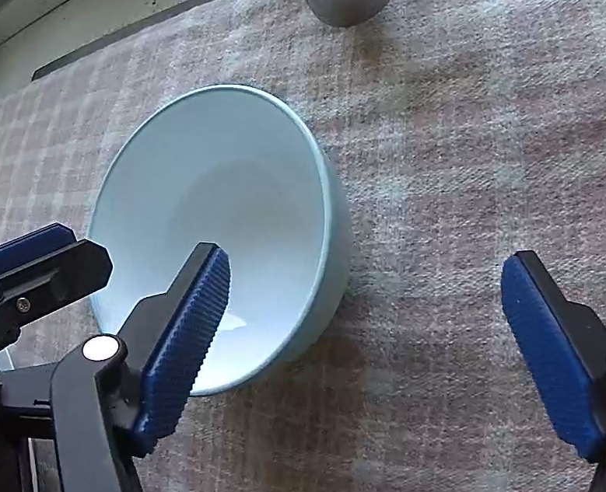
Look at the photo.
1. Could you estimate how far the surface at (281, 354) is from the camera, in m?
0.138
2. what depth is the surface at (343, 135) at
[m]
0.206
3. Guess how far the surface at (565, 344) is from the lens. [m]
0.079
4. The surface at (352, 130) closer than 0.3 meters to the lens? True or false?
true
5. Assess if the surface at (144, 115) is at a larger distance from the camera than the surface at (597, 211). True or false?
true
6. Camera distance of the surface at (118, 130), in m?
0.293
